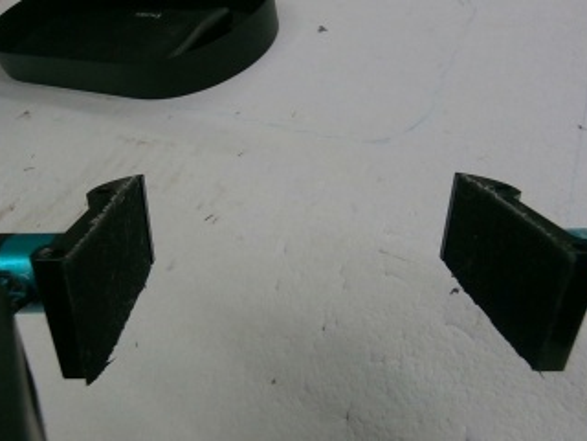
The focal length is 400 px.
Checking: how far is the tray near x=153, y=78 from my camera right now in meters? around 0.270 meters
Does point x=413, y=228 appear closer to the camera than point x=143, y=261 in this picture? (yes/no) no
At what distance from the camera does point x=375, y=221 appear in meters? around 0.185 meters
Work out how far point x=24, y=267 is from the camera's viewpoint. Report lengths in meters. around 0.075 meters
